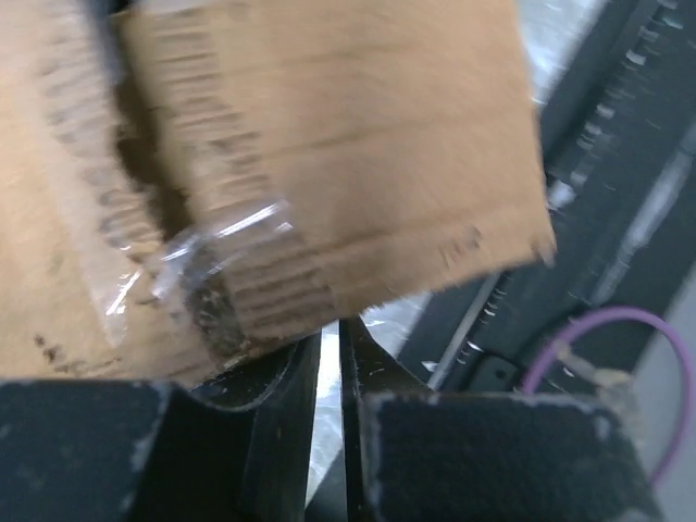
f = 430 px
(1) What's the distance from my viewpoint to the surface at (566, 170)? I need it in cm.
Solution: 28.0 cm
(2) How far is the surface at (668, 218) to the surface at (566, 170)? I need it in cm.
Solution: 8.1 cm
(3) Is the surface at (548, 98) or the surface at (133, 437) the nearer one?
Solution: The surface at (133, 437)
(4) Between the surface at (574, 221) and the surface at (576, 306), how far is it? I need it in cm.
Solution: 5.8 cm
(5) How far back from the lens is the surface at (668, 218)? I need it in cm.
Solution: 28.8 cm
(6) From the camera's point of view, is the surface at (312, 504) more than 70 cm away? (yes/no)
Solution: No
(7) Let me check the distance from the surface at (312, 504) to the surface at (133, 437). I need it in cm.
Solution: 30.0 cm
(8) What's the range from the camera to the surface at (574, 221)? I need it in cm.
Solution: 28.4 cm
